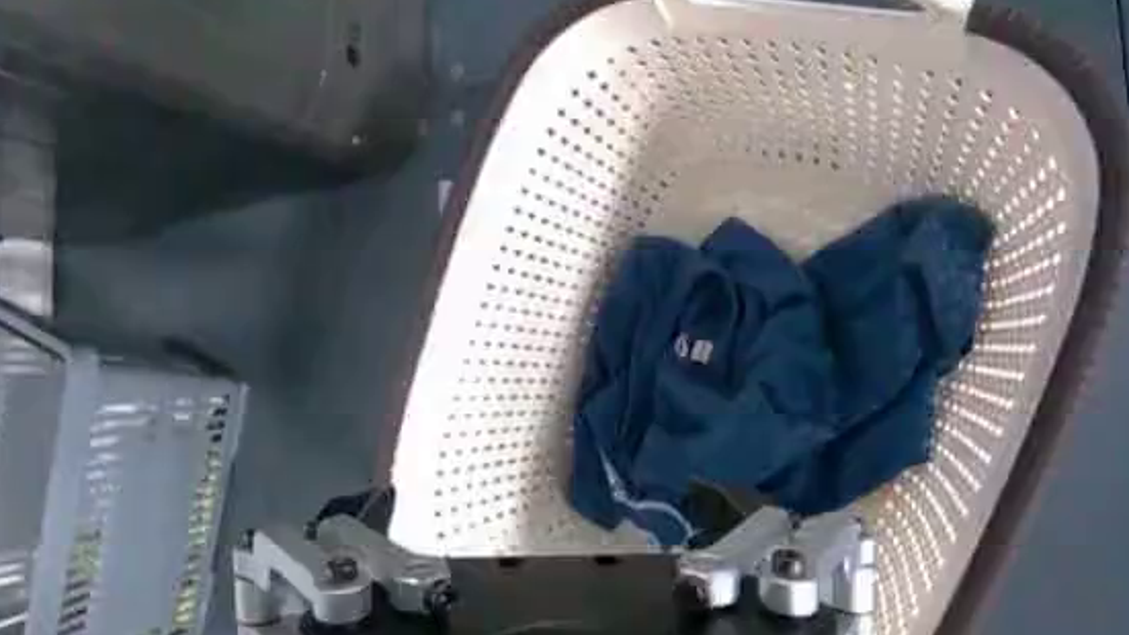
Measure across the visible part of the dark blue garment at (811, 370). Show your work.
Physical size ≈ 24.0 cm
Endpoints: (579, 395), (962, 354)
Size in the image = √((962 − 579)² + (395 − 354)²) = 385 px
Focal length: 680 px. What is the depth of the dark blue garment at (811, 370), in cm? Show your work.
Depth = focal length × physical size ÷ size in the image = 680 × 24.0 ÷ 385 = 42.4 cm
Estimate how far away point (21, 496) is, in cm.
72.3
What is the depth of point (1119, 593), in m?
0.383
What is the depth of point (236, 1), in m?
0.460
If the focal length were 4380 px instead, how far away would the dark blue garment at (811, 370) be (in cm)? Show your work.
Depth = focal length × physical size ÷ size in the image = 4380 × 24.0 ÷ 385 = 273.0 cm
